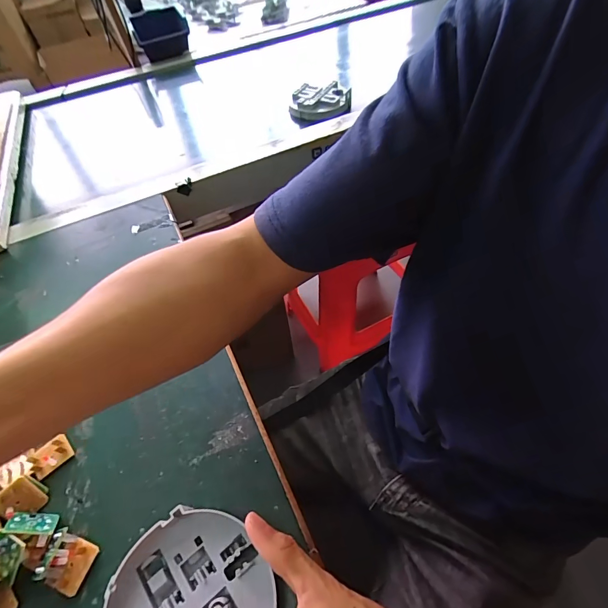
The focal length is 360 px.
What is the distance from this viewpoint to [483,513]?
392 millimetres

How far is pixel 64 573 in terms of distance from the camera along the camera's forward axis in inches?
9.90

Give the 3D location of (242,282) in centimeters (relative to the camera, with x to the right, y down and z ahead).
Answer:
(-4.2, -1.5, 25.1)

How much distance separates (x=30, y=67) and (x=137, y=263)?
2.158 metres

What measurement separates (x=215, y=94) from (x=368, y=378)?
2.679 ft

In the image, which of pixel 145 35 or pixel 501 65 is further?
pixel 145 35

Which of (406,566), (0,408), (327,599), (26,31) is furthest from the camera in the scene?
(26,31)

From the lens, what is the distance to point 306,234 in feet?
0.803

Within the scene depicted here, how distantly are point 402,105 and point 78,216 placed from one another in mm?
468

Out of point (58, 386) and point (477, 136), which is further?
point (477, 136)

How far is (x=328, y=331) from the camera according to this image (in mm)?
1022

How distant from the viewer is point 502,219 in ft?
0.703

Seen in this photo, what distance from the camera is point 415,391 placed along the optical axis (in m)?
0.375

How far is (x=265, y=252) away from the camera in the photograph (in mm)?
261

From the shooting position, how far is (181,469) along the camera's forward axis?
0.293m

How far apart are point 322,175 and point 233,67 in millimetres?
810

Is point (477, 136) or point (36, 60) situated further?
point (36, 60)

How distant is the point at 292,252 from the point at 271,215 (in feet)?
0.099

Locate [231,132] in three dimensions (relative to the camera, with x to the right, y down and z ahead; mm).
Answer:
(-224, -528, 1118)

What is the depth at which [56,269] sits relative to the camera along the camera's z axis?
0.432 m

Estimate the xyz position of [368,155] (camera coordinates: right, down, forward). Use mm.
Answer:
(39, -91, 222)

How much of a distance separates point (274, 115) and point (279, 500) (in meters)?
1.155

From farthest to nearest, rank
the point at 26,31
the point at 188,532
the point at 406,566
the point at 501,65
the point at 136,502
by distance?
the point at 26,31
the point at 406,566
the point at 136,502
the point at 188,532
the point at 501,65
